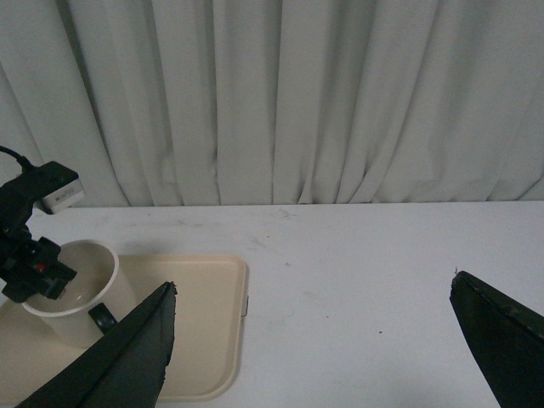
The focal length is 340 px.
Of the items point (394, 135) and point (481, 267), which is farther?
point (394, 135)

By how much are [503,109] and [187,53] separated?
0.489m

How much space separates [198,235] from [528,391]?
1.723 feet

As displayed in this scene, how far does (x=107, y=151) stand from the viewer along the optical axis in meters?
0.578

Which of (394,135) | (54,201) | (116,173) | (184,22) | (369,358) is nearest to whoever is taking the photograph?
(54,201)

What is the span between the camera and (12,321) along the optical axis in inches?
16.22

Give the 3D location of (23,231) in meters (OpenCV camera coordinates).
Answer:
(-0.220, 0.021, 0.296)

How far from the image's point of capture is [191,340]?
1.275 ft

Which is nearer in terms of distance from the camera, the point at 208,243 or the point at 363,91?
the point at 363,91

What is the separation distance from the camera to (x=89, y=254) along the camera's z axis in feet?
1.293

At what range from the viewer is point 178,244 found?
0.550 meters

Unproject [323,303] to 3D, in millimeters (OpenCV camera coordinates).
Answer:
(66, 124, 440)

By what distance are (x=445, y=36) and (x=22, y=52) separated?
1.944 ft

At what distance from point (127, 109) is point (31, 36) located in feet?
0.482

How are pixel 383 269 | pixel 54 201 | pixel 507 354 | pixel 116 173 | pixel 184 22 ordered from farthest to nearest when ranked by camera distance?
pixel 116 173, pixel 383 269, pixel 184 22, pixel 54 201, pixel 507 354

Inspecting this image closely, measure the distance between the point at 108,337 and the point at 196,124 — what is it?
0.489 meters

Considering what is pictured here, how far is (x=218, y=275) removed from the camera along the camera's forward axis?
0.481 m

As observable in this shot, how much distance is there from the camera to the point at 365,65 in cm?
48.7

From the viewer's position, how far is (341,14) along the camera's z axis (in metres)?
0.462

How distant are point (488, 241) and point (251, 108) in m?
0.437

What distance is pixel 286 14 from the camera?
0.444m

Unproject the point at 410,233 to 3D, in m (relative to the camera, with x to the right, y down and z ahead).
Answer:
(0.232, 0.042, 0.568)
